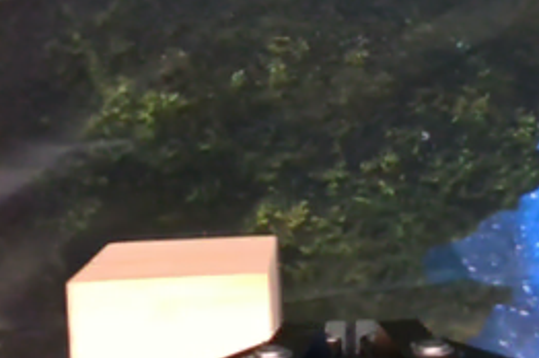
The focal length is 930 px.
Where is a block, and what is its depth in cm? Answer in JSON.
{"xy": [171, 307], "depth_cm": 28.1}
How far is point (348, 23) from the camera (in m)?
0.335
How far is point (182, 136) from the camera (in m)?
0.335
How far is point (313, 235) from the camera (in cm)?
33.9
